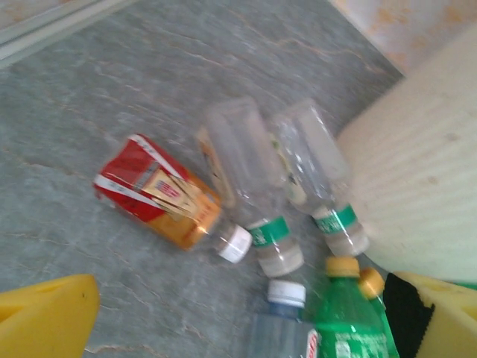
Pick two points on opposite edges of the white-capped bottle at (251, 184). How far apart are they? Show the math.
Physical span ≈ 16.0 cm
Edge pixels: (219, 104), (287, 272)
Span in pixels = sqrt((287 - 219)^2 + (272 - 104)^2) = 181 px
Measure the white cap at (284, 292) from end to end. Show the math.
Physical span ≈ 3.2 cm
Edge pixels: (268, 290), (305, 296)
Span in pixels = sqrt((305 - 268)^2 + (296 - 290)^2) = 37 px
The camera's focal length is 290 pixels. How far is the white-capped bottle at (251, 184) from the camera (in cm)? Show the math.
Depth = focal length * physical span / span in pixels = 290 * 16.0 / 181 = 25.6 cm
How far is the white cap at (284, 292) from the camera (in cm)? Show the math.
Depth = focal length * physical span / span in pixels = 290 * 3.2 / 37 = 25.1 cm
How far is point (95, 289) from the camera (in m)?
0.095
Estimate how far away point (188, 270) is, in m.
0.264
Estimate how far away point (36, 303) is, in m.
0.071
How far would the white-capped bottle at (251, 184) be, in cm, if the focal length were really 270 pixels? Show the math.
Depth = focal length * physical span / span in pixels = 270 * 16.0 / 181 = 23.9 cm
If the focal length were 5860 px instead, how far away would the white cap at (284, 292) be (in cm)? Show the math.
Depth = focal length * physical span / span in pixels = 5860 * 3.2 / 37 = 506.8 cm
